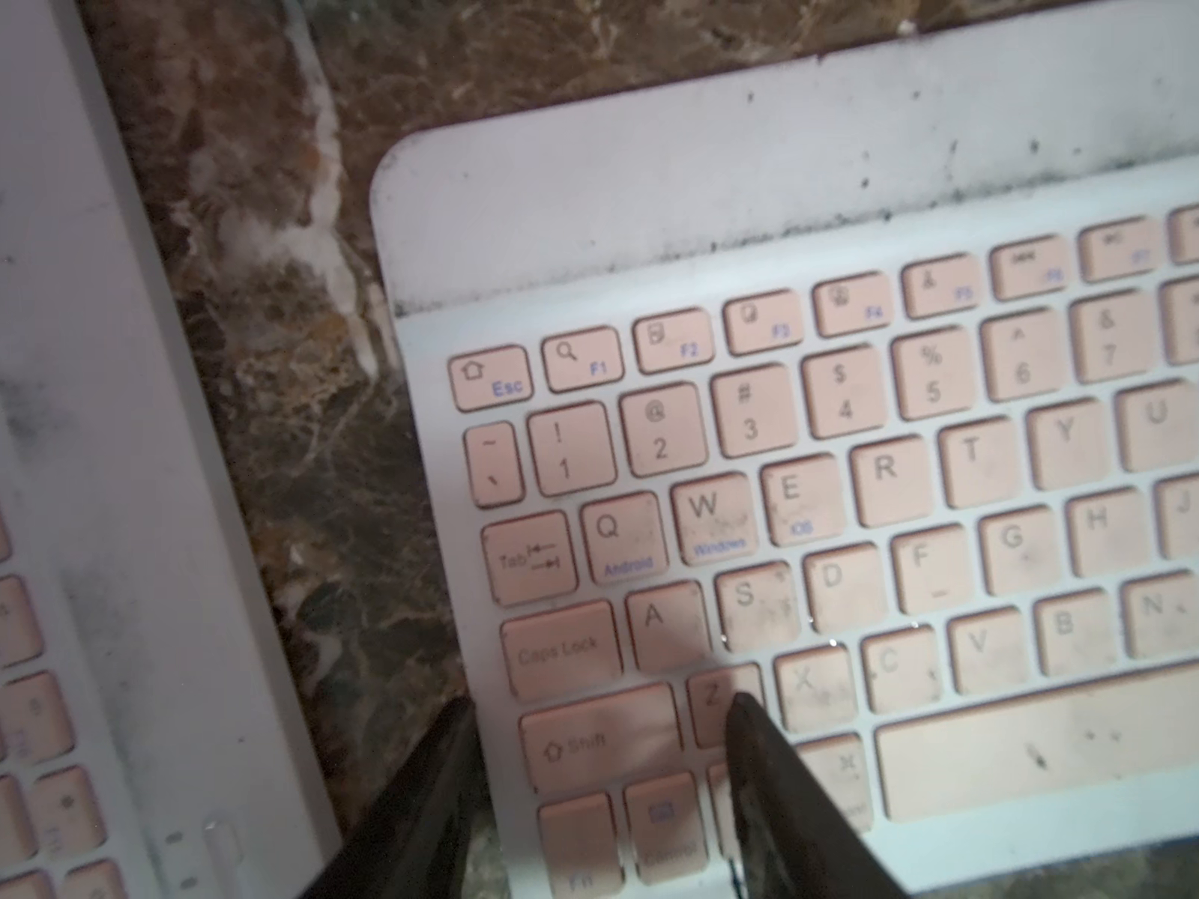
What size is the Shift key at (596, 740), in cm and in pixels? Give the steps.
Real size ≈ 2.7 cm
Edge pixels: (526, 758), (676, 721)
Size in the image = √((676 - 526)² + (758 - 721)²) = 154 px
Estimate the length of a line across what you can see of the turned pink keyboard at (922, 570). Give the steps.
Real size ≈ 9.8 cm
Edge pixels: (866, 265), (970, 826)
Size in the image = √((970 - 866)² + (826 - 265)²) = 571 px
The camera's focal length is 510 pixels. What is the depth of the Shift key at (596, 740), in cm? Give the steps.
Distance = focal length × real size / size in the image = 510 × 2.7 / 154 = 8.9 cm
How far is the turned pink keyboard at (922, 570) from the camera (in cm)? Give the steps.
Distance = focal length × real size / size in the image = 510 × 9.8 / 571 = 8.8 cm
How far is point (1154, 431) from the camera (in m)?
0.090
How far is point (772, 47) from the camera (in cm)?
9.3
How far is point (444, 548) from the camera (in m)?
0.087
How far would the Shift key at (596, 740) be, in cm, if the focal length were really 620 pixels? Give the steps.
Distance = focal length × real size / size in the image = 620 × 2.7 / 154 = 10.9 cm
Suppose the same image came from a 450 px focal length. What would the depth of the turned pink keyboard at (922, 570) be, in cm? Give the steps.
Distance = focal length × real size / size in the image = 450 × 9.8 / 571 = 7.7 cm
